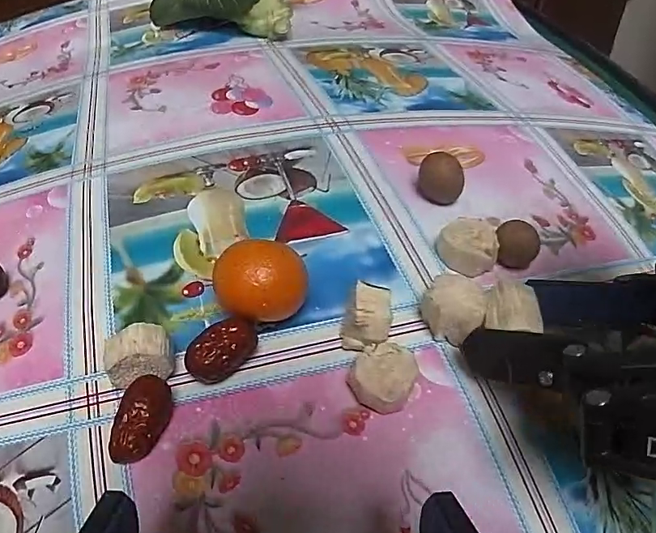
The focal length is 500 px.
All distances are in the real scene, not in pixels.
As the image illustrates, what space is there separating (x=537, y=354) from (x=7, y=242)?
0.800ft

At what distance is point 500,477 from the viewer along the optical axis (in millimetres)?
157

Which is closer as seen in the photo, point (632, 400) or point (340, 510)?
point (632, 400)

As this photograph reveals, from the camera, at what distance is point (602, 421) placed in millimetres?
112

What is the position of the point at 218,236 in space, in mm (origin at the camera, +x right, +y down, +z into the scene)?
(-50, -15, 227)

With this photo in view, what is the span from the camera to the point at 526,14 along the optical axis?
1.847 ft

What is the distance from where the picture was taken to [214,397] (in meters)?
0.170

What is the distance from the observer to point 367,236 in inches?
9.18

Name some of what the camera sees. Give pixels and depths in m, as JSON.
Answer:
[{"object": "orange", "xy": [260, 279], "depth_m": 0.174}]

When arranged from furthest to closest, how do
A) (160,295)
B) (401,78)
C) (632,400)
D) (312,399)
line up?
(401,78), (160,295), (312,399), (632,400)

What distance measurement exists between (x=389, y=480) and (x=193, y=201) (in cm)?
16.3

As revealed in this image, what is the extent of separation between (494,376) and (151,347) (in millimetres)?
120

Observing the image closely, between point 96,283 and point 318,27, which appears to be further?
point 318,27

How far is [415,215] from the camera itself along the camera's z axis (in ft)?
0.810

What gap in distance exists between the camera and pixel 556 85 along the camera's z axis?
0.405 metres

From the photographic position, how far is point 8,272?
20.5 centimetres

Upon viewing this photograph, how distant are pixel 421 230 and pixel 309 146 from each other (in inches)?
3.34

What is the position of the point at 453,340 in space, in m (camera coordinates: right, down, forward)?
(0.050, 0.028, 0.191)
